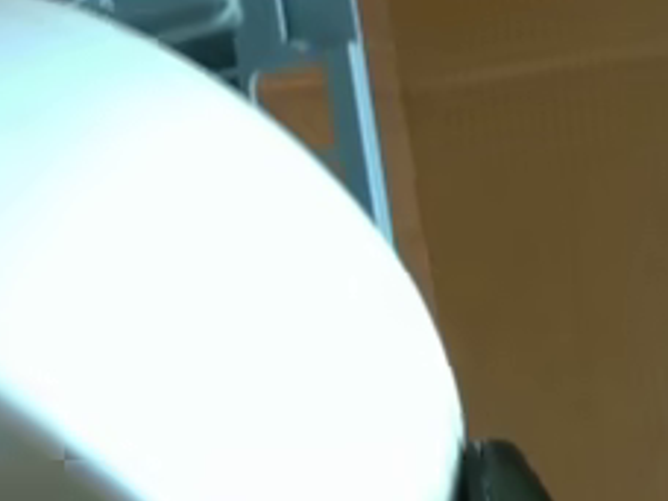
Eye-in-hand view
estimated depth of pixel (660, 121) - 0.52 m.
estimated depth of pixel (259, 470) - 0.07 m.
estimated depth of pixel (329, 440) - 0.08 m.
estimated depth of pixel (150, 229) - 0.08 m.
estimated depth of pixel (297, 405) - 0.08 m.
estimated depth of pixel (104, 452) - 0.06 m.
